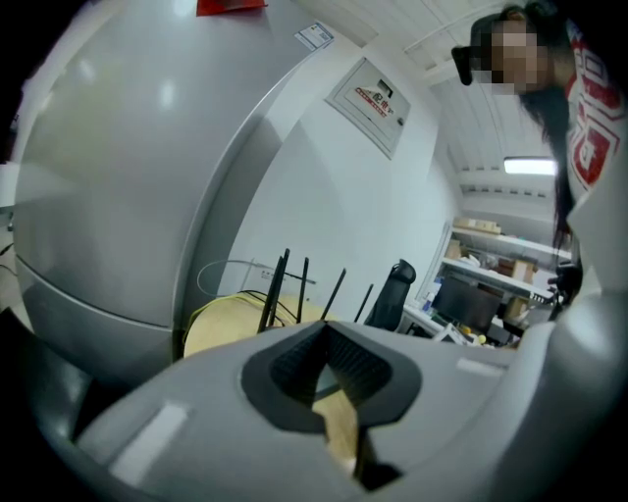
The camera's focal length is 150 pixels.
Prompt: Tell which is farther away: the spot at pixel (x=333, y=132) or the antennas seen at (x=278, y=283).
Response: The spot at pixel (x=333, y=132).

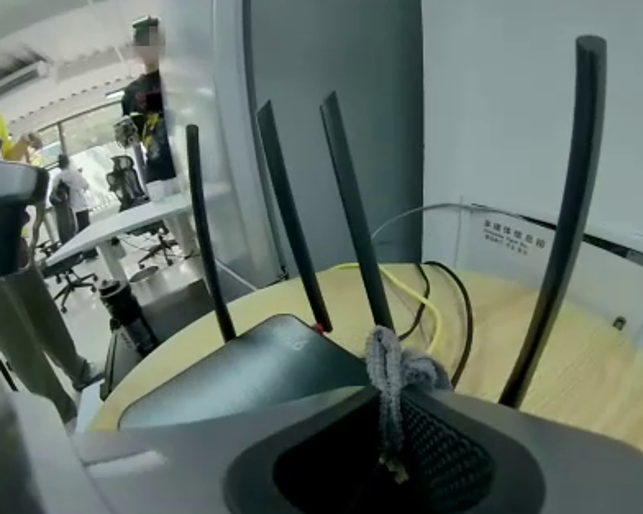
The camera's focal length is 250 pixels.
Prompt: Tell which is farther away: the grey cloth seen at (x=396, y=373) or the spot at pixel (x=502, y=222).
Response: The spot at pixel (x=502, y=222).

